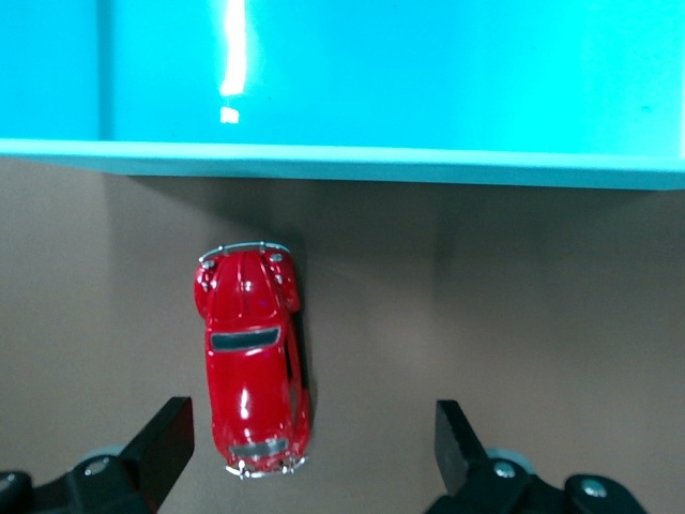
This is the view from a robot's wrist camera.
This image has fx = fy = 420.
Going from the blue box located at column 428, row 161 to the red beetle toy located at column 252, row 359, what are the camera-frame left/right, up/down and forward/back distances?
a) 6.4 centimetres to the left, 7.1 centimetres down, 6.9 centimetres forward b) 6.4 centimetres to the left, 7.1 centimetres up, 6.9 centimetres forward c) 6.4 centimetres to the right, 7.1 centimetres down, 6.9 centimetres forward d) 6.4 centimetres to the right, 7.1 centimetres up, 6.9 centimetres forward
a

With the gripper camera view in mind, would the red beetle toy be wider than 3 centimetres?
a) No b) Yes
b

